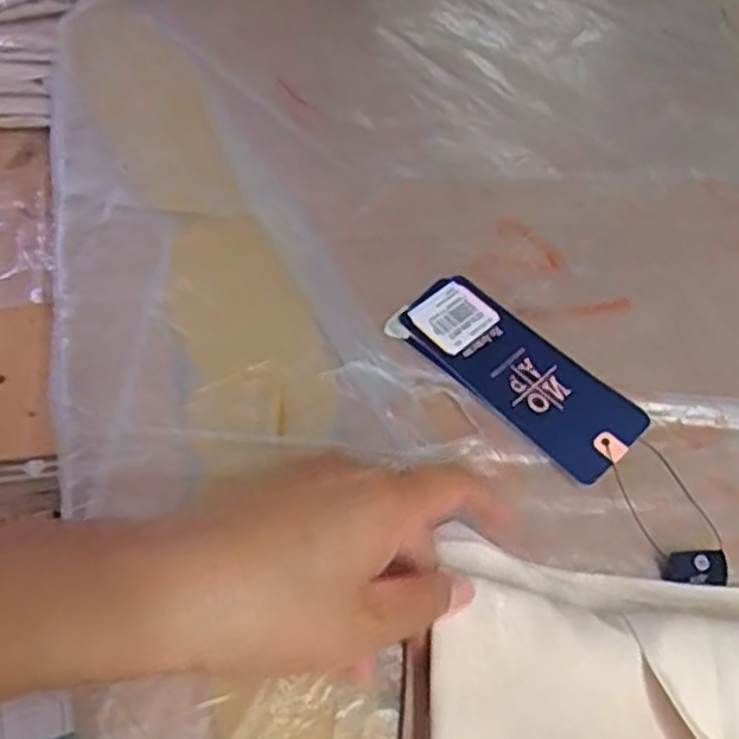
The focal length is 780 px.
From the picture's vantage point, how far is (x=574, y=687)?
26.7 cm

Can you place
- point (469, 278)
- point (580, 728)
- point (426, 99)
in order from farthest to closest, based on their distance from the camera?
point (426, 99)
point (469, 278)
point (580, 728)

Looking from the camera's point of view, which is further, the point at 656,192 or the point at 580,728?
the point at 656,192

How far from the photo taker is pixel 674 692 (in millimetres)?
263

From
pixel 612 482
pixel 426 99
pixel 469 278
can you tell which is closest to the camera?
pixel 612 482

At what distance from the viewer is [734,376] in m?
0.36

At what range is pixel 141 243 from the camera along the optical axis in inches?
15.28

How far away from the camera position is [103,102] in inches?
17.50

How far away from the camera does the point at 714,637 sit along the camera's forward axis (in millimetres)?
272

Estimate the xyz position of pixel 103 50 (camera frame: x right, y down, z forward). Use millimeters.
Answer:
(-157, -188, 458)

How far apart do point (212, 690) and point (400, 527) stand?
0.321ft

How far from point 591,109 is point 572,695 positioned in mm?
324

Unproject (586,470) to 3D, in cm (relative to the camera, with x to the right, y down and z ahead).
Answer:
(9.3, 4.3, 33.3)

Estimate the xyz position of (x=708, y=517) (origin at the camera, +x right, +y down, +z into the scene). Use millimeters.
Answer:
(144, 63, 329)

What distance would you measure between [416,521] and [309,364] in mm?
126

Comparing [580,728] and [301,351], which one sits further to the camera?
[301,351]

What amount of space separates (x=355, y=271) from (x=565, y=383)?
115 mm

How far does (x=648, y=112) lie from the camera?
44.8 centimetres

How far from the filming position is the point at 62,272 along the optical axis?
376 millimetres

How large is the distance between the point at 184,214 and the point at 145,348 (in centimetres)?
8.3

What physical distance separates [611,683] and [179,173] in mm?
319

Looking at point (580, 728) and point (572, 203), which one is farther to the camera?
point (572, 203)

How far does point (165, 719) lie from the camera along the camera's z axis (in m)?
0.27
